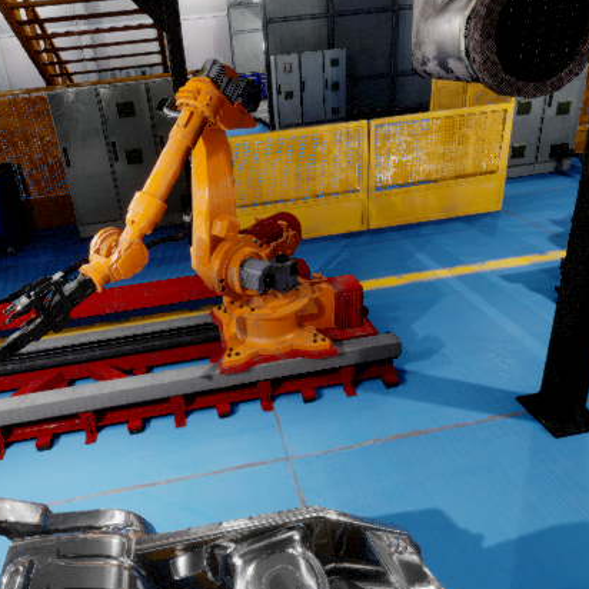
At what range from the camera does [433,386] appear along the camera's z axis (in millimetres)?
3769

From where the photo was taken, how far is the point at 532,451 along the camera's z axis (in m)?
3.26

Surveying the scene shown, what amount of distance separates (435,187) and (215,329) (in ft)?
13.2

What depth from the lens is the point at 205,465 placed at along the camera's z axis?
3.15 m

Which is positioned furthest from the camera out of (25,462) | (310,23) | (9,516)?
(310,23)

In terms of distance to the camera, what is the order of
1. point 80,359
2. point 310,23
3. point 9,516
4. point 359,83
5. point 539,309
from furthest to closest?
point 359,83
point 310,23
point 539,309
point 80,359
point 9,516

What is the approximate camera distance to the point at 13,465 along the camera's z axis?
3133 mm

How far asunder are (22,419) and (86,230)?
428 centimetres

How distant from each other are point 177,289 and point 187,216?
91 centimetres

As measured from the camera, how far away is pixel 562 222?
21.0 feet

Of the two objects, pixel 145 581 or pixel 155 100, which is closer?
pixel 145 581

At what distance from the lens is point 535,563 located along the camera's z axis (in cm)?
266

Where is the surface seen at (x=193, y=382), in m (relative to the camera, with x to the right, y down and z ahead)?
(-0.74, 0.61, 3.32)

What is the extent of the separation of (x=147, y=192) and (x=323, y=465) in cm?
205

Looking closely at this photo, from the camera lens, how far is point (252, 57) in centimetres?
1942

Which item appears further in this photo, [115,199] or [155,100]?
[115,199]

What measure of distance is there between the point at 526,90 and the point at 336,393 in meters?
2.43

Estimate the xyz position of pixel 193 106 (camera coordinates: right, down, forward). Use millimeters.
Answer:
(-561, -1047, 2374)

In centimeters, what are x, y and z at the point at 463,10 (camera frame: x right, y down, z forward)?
(78, -132, 207)

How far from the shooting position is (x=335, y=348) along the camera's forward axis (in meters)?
3.47

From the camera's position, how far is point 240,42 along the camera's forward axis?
62.2ft

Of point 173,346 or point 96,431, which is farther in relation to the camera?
point 173,346

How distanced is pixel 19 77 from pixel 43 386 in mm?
21573
